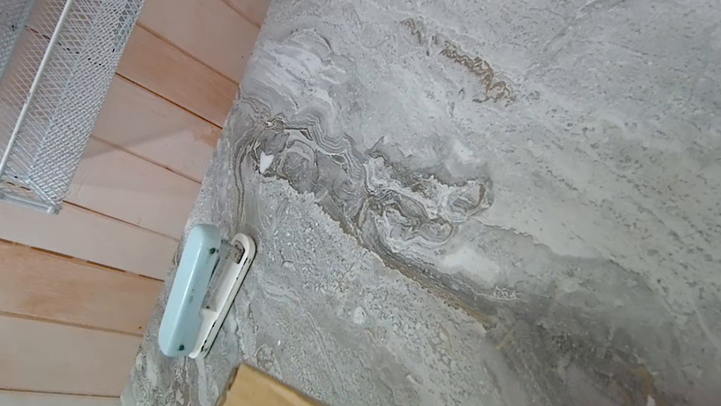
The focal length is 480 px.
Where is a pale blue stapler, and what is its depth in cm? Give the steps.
Location: (215, 261)
Endpoints: (186, 354), (222, 238)
Size in the image = √((222 − 186)² + (354 − 238)²) = 121 px
Physical size ≈ 10.0 cm
Depth = focal length × physical size / size in the image = 480 × 10.0 / 121 = 39.7 cm
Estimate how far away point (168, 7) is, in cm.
53.5
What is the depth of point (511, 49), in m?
0.29
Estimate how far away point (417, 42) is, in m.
0.35
